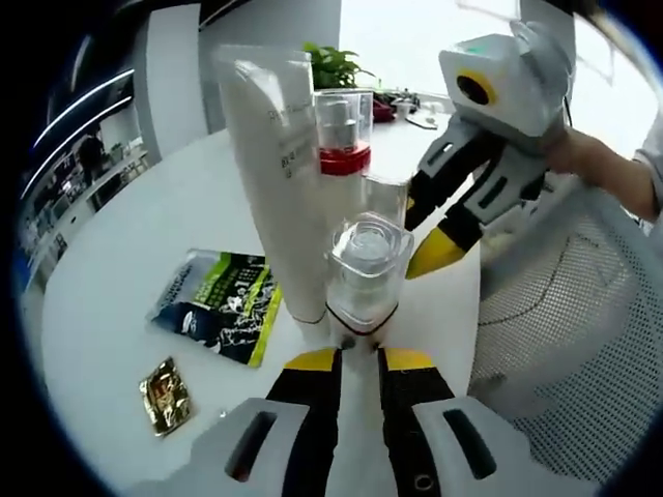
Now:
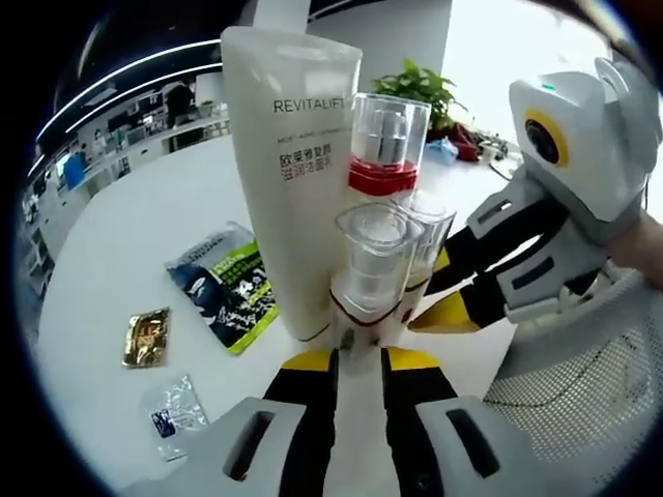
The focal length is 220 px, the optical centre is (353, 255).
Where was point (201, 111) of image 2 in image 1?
[113, 156]
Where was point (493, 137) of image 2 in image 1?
[403, 93]
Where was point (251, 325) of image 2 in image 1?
[257, 333]
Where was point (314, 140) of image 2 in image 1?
[299, 139]
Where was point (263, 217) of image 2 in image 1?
[271, 216]
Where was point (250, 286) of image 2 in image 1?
[238, 299]
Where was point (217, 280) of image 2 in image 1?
[204, 307]
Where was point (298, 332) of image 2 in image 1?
[307, 316]
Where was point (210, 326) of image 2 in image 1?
[220, 353]
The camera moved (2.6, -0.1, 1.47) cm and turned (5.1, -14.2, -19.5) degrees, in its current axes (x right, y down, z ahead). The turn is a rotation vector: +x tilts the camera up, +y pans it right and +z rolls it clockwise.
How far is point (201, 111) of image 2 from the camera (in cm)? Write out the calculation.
Match in image 1: (113, 156)
Lens distortion: too large to triangulate
Depth ≈ 225.9 cm
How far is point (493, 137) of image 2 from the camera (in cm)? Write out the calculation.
Match in image 1: (403, 93)
Lens distortion: too large to triangulate
Depth ≈ 106.8 cm
